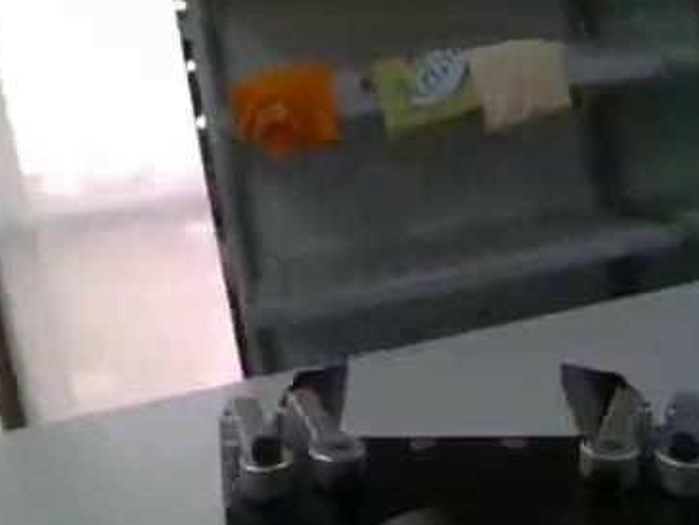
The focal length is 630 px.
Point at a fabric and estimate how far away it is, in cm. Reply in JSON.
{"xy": [519, 77], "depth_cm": 122.4}
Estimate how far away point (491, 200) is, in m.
1.636
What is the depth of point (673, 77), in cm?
130.1
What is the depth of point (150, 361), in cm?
172.4
